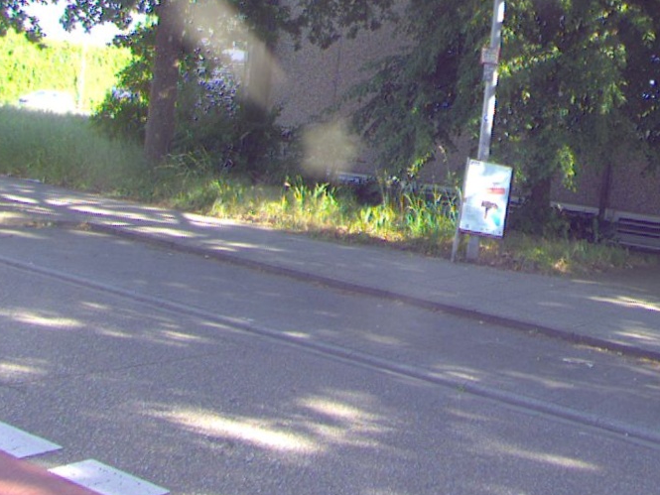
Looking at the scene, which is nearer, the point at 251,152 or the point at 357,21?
the point at 251,152

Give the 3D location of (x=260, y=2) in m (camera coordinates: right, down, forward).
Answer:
(-1.52, -5.26, 21.81)

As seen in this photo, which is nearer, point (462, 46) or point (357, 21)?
point (462, 46)

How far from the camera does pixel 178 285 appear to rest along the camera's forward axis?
9.52m

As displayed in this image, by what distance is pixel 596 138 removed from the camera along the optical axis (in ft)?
46.3

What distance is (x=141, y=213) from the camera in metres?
13.7

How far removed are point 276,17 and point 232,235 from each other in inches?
373

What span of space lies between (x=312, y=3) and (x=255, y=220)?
12.3 m

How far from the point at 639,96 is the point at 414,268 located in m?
5.63

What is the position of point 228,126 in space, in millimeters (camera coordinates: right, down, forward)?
(-1776, -2108, 17833)

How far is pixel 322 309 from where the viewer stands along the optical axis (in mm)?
9014

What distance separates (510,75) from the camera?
43.9 ft

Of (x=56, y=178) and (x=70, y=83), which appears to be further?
(x=70, y=83)

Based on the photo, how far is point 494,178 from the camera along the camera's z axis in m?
12.1

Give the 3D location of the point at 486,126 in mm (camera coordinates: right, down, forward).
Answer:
(2269, -1679, 13884)

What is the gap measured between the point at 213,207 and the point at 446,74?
394cm

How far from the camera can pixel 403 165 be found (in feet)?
47.7

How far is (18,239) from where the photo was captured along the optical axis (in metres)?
11.2

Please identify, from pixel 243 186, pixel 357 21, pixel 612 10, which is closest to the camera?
pixel 612 10

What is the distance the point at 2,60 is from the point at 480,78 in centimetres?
6845

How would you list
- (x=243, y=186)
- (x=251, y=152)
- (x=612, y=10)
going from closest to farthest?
(x=612, y=10) → (x=243, y=186) → (x=251, y=152)

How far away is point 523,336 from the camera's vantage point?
8.59 meters

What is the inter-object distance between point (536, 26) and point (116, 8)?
35.0 ft
